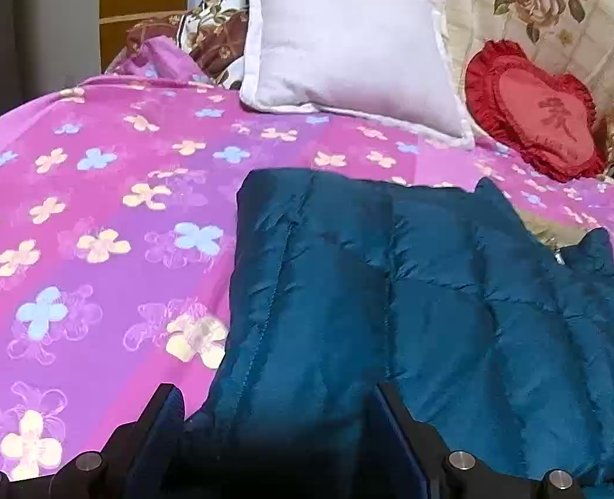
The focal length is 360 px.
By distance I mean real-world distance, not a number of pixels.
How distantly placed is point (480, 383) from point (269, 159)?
30.2 centimetres

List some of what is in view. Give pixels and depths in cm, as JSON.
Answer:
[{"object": "pink flowered bedsheet", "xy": [13, 255], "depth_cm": 20.9}, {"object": "large teal quilted jacket", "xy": [483, 300], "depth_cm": 18.1}, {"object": "white pillow", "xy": [347, 49], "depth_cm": 52.9}, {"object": "red heart cushion", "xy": [535, 108], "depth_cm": 69.8}]

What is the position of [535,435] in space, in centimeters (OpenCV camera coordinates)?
(10.3, 7.6, 11.9)

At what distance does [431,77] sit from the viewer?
57.1cm

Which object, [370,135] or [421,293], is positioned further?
[370,135]

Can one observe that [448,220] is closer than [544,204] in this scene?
Yes

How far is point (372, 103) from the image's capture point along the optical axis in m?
0.54

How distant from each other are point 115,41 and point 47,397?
1.19m

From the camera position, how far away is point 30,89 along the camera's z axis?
3.401 feet

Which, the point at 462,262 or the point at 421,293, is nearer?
the point at 421,293

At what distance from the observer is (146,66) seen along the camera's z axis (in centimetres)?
57.6

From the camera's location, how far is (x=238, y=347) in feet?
0.42

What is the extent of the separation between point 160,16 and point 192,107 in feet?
2.21

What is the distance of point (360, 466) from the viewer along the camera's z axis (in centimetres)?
10.7

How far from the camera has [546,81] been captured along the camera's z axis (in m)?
0.71

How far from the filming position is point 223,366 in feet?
0.41

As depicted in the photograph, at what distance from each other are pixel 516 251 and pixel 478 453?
0.16 metres

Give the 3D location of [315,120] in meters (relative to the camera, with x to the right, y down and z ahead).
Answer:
(0.014, -0.187, 0.499)
